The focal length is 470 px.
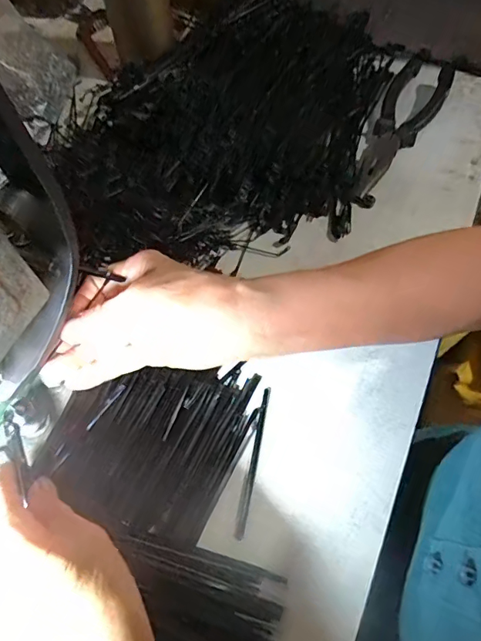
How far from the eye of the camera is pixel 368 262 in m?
0.300

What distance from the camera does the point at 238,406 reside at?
1.112 feet

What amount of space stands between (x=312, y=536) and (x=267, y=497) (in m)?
0.036

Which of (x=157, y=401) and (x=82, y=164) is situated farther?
(x=82, y=164)

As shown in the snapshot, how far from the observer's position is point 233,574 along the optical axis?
291mm

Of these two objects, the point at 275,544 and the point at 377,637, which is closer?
the point at 275,544

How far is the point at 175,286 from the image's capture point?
26.4cm

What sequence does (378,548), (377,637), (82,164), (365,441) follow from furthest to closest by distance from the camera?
(82,164) > (377,637) > (365,441) > (378,548)

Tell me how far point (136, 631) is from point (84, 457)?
132 mm

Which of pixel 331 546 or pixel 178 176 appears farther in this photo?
pixel 178 176

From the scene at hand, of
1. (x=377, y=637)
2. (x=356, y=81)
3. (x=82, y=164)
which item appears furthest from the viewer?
(x=356, y=81)

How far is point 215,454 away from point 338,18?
45.6 cm

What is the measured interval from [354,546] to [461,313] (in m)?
0.159

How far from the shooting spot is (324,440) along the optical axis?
33.2cm

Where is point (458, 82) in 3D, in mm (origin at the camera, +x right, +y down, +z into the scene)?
(223, -244, 486)

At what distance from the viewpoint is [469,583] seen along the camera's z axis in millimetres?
235

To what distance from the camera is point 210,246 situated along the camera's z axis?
0.401 meters

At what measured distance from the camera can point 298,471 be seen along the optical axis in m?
0.323

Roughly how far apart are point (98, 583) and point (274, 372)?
0.188 meters

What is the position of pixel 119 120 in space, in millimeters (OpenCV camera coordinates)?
(-111, -184, 428)

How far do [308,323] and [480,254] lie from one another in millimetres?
121

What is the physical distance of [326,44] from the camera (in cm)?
47.8

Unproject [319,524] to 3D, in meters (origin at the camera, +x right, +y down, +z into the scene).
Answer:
(0.050, 0.129, 0.308)
